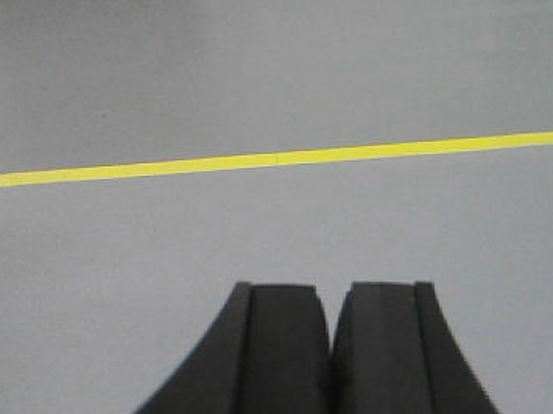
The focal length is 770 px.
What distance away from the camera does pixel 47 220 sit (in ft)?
5.485

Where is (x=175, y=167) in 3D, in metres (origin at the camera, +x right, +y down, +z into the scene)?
(-0.232, -0.092, 1.791)

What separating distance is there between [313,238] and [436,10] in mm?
1172

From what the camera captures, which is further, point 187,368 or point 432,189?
point 432,189

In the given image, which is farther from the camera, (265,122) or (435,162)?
(265,122)

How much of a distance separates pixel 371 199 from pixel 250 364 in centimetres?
151.6

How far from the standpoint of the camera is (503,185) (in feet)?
5.272

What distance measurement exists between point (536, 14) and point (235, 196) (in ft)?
3.985

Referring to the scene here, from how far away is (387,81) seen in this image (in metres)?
2.030

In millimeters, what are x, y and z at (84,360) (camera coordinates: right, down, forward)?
(-316, 253, 1344)

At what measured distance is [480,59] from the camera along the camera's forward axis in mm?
2083

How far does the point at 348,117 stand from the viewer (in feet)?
6.221

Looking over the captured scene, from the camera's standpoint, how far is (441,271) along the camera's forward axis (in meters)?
1.417

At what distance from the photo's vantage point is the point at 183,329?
137.6cm

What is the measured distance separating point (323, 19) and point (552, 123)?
2.906 ft

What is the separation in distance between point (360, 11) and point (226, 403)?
7.937 ft

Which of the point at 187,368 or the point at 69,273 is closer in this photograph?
the point at 187,368

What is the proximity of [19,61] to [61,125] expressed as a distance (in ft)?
1.507

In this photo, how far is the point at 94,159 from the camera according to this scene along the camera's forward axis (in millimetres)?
1850

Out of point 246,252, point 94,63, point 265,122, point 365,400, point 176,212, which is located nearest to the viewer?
point 365,400

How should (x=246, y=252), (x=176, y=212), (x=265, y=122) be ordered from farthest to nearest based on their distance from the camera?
1. (x=265, y=122)
2. (x=176, y=212)
3. (x=246, y=252)

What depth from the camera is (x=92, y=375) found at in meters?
1.313

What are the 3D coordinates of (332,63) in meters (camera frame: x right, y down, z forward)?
(0.157, -0.407, 2.144)
